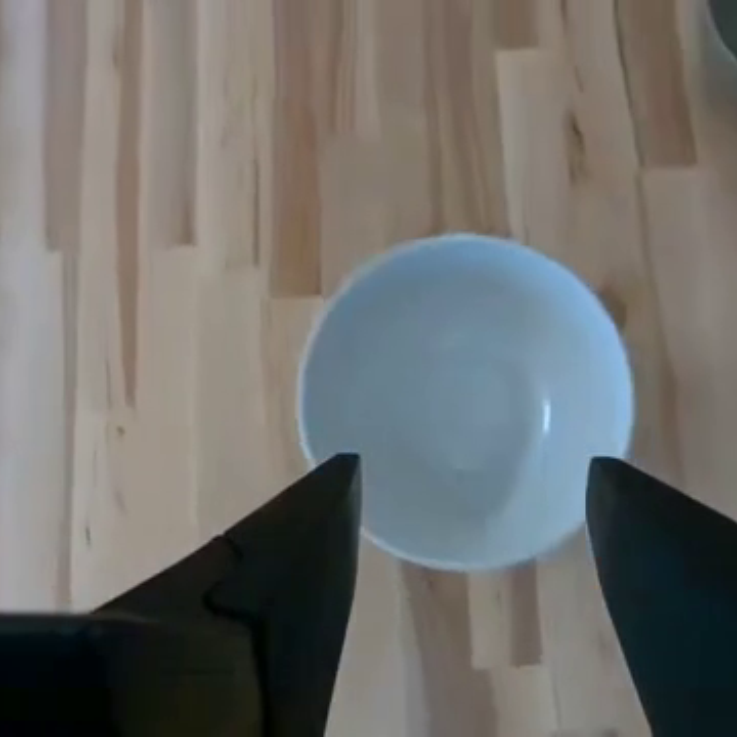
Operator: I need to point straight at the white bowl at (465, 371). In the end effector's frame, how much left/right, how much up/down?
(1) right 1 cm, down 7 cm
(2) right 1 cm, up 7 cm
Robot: 1
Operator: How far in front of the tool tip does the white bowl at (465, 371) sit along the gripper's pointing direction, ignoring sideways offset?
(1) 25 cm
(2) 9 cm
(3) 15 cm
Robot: 1
